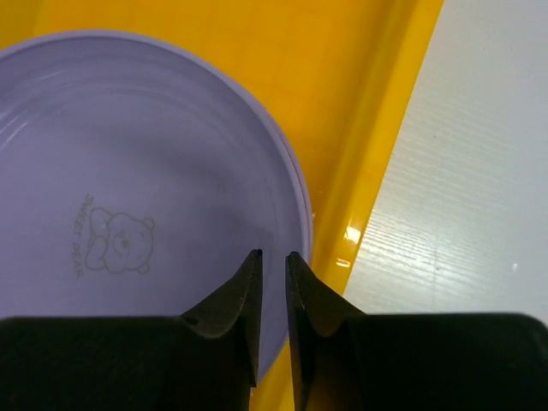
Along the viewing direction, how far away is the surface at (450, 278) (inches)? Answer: The depth is 8.3 in.
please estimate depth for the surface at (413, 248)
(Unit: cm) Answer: 21.3 cm.
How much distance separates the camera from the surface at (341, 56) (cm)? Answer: That's 21.1 cm.
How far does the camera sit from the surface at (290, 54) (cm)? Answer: Depth: 21.2 cm.
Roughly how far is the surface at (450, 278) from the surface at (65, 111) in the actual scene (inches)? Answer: About 9.5 in, straight-line.
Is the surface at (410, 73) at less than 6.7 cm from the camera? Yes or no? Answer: no
